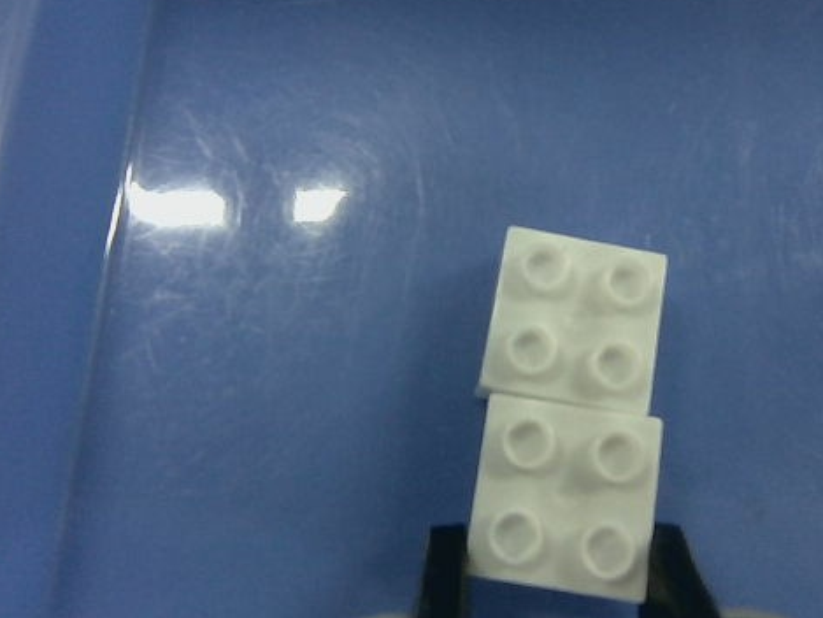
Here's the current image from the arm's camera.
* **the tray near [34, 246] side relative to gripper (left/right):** Left
